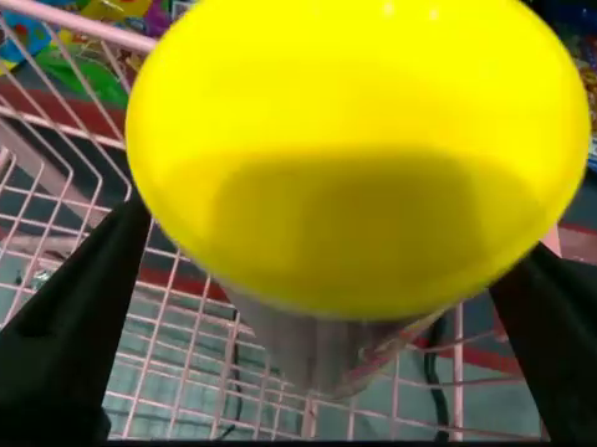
- range to the surface at (595,68): 46.9 cm
- more remote of the surface at (567,309) and the surface at (285,282): The surface at (567,309)
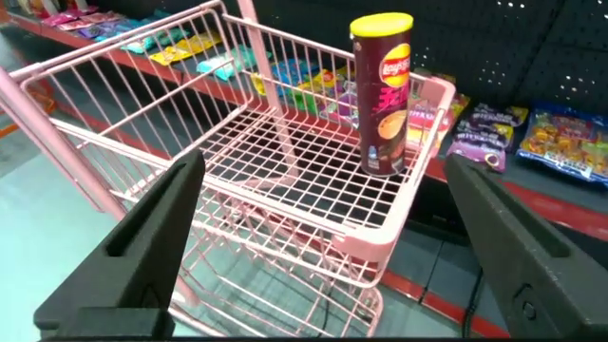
- range to the surface at (522,154): 60.2 cm
- more remote of the surface at (394,45) and the surface at (290,100): The surface at (290,100)
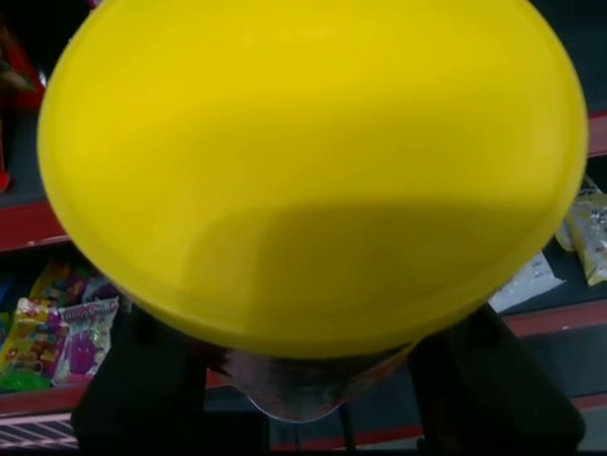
- range to the surface at (15,402): 68.8 cm
- more remote of the surface at (13,156) and the surface at (588,374): The surface at (588,374)
